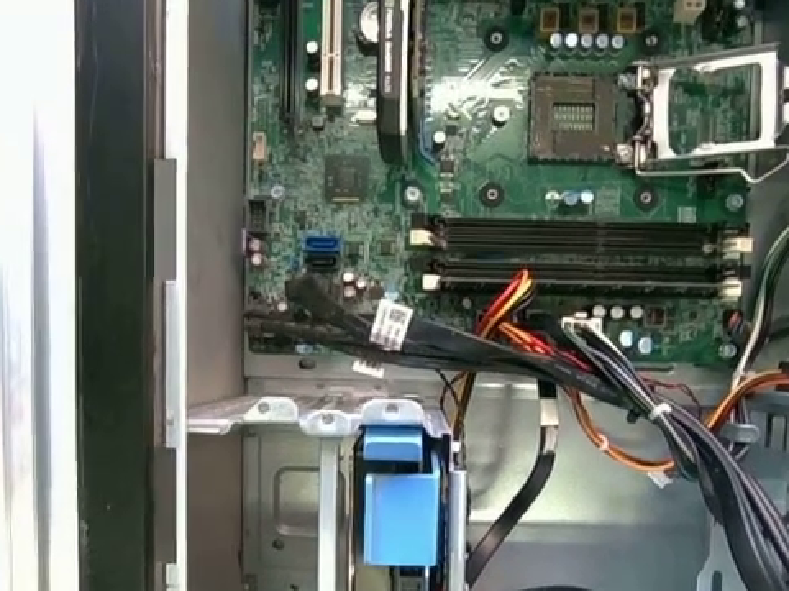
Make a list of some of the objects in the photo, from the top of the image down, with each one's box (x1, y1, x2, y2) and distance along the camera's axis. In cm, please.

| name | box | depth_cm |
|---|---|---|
| black RAM slot | [435, 218, 720, 258] | 31.0 |
| black RAM slot | [428, 261, 727, 299] | 30.7 |
| black connector with blue tab | [361, 425, 445, 568] | 18.7 |

